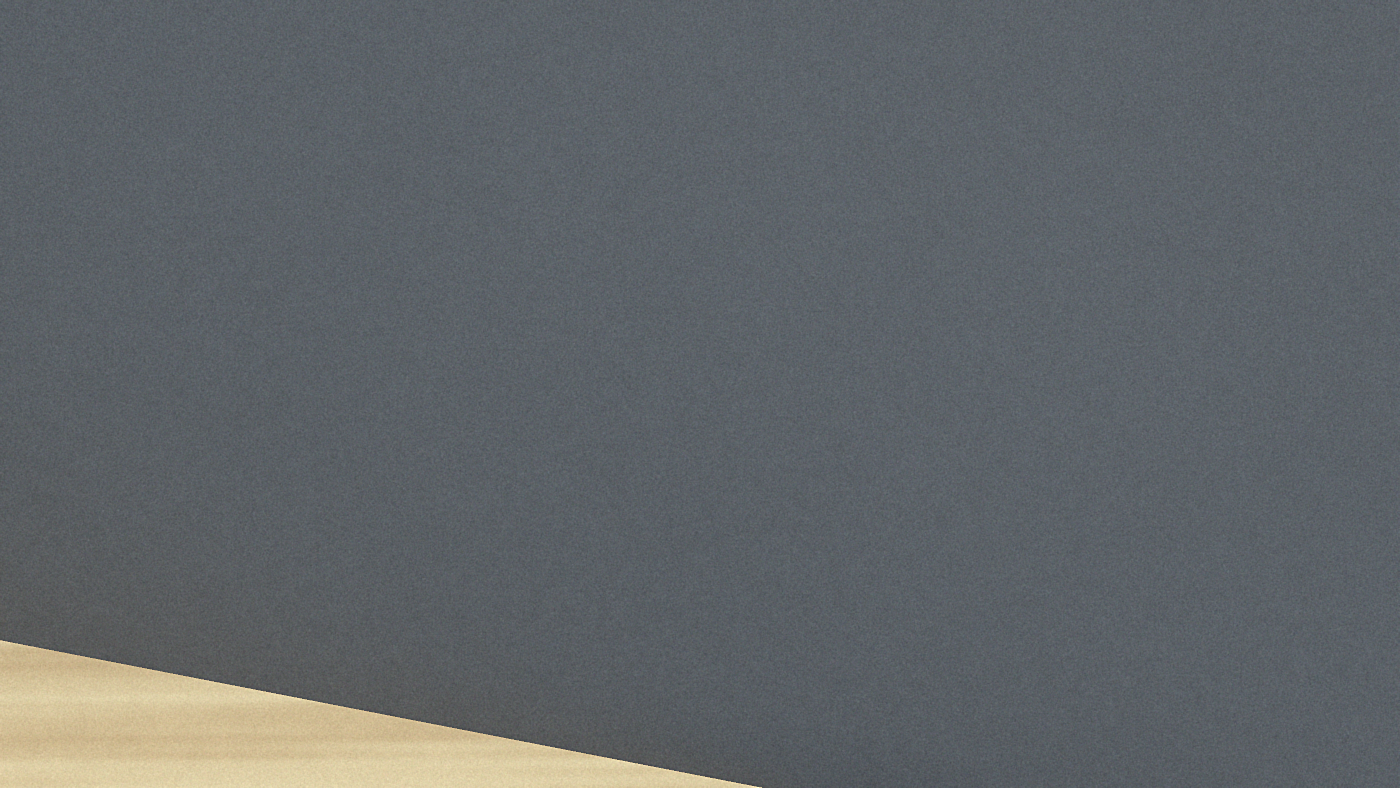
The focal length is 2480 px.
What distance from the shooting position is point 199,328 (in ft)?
1.001

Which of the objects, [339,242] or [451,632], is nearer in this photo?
[339,242]

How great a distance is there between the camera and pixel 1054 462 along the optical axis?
11.01 inches

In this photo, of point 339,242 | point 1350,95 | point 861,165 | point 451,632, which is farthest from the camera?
point 451,632

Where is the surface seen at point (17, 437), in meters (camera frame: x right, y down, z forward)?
(-0.089, 0.006, 0.324)

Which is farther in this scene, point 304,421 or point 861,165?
point 304,421

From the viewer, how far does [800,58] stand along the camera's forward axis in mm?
260

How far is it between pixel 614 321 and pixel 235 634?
0.267 ft

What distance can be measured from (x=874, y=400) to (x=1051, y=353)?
0.022m

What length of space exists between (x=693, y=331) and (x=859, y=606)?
41 millimetres

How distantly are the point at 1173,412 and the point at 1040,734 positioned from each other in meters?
0.051

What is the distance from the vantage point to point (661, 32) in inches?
10.37

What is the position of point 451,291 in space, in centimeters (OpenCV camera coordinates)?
(-2.9, -1.2, 29.1)

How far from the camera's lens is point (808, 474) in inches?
11.44

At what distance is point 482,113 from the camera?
276 millimetres

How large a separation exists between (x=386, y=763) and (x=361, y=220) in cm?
7.8

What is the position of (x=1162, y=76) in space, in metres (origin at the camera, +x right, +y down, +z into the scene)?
(0.047, -0.032, 0.250)

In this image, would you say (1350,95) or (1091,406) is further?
(1091,406)

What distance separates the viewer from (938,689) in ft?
0.995

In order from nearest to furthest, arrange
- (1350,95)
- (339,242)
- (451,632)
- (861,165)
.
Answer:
(1350,95)
(861,165)
(339,242)
(451,632)

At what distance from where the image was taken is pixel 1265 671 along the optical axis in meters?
0.287

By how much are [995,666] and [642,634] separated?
4.5 cm

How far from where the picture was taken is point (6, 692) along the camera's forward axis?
0.338m
